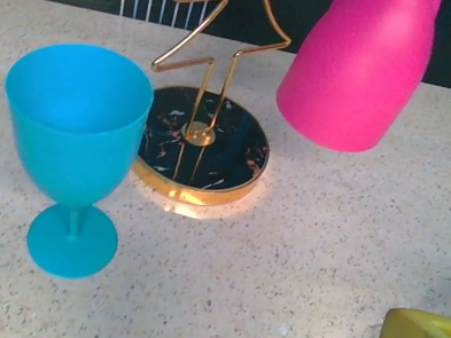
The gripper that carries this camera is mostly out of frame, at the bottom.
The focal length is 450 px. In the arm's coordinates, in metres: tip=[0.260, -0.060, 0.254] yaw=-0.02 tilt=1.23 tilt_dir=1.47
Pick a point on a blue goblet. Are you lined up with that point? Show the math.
Blue goblet: at (79, 120)
Where the gripper would land, going straight down: below the picture
Gap right in the picture ≈ -0.042 m
Gap up in the picture ≈ 0.188 m
Picture right, in the arm's axes = (cos(yaw), sin(yaw)) = (cos(-0.02), sin(-0.02)) = (1.000, -0.020)
Picture up, in the arm's axes = (-sin(yaw), cos(yaw)) = (0.020, 1.000)
Move = gap right × picture right + gap up × picture up = -0.042 × (1.000, -0.020) + 0.188 × (0.020, 1.000) = (-0.038, 0.189) m
Goal = tip + move = (0.260, -0.060) + (-0.038, 0.189) = (0.222, 0.129) m
Distance to move = √((-0.038)² + 0.189²) = 0.193 m
Lined up (within 0.02 m)? 0.193 ≥ 0.02, so no
